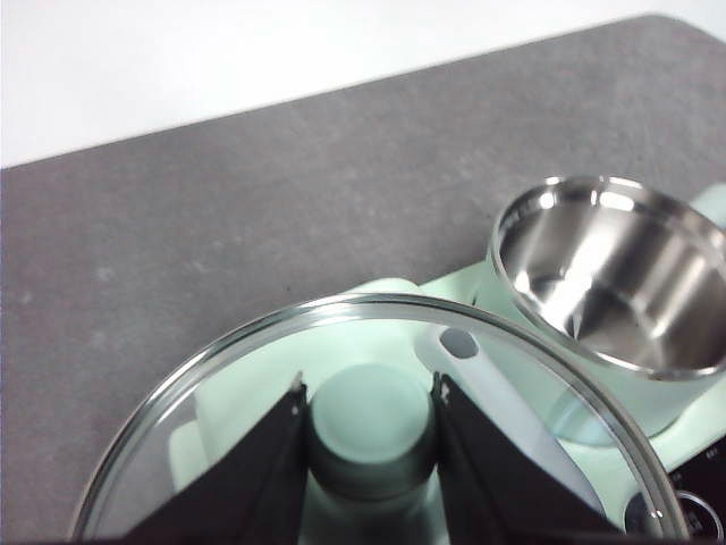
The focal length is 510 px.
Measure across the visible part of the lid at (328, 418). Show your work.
True size ≈ 14.8 cm
Opposite edges: (131, 418), (629, 418)
Apparent size = 629 - 131 = 498 px
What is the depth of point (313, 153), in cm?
59.2
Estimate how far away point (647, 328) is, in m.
0.38
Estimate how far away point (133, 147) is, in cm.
58.1
